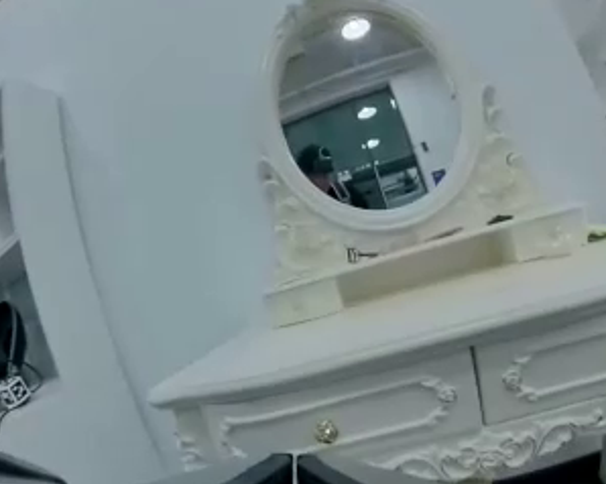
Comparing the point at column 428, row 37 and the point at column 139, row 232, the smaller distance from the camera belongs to the point at column 428, row 37.
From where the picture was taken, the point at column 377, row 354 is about 0.336 m away.
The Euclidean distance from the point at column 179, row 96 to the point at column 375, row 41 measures 0.570 m.
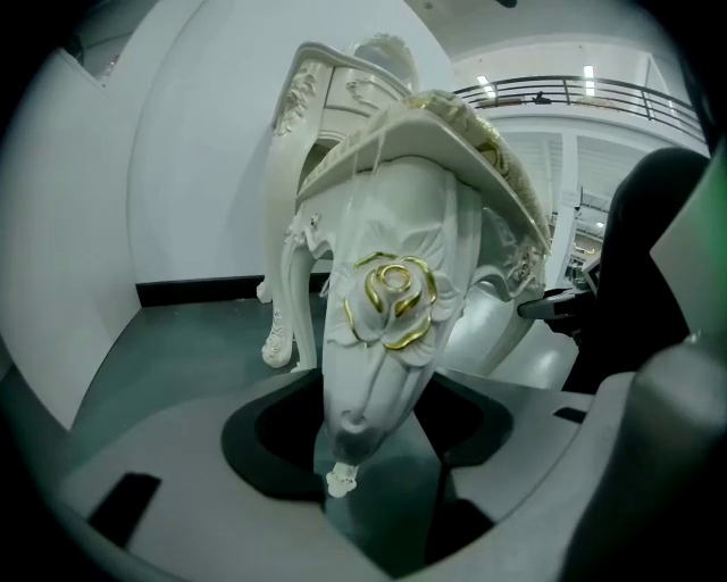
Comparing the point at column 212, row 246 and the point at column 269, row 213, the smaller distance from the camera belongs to the point at column 269, row 213.
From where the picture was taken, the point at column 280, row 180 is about 0.258 m away.
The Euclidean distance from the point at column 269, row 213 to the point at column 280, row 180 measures 0.063 m.
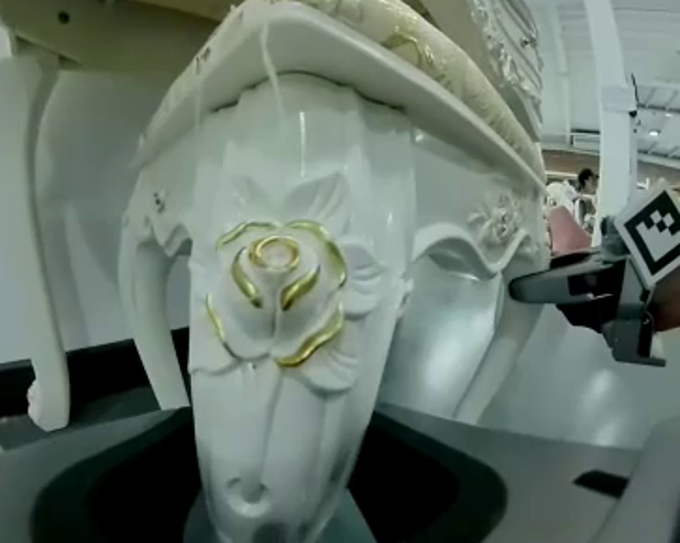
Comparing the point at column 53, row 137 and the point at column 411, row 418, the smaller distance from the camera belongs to the point at column 411, row 418.
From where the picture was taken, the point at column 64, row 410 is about 0.228 m away.
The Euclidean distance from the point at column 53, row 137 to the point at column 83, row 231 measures 0.125 m.
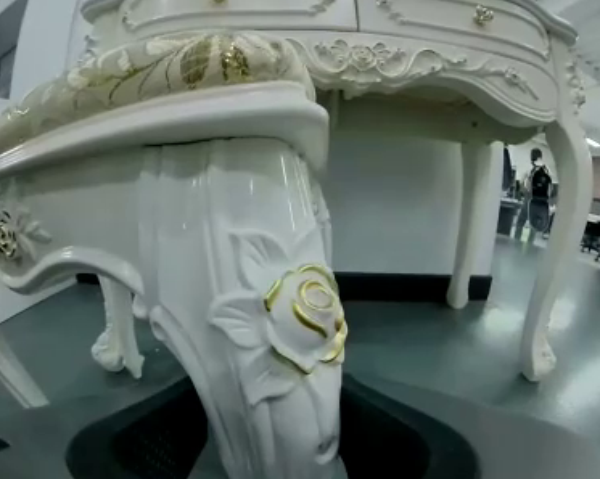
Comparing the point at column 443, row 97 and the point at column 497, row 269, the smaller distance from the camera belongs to the point at column 443, row 97.
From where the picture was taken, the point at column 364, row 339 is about 0.573 m away.
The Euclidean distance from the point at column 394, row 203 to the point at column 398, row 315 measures 0.356 m.
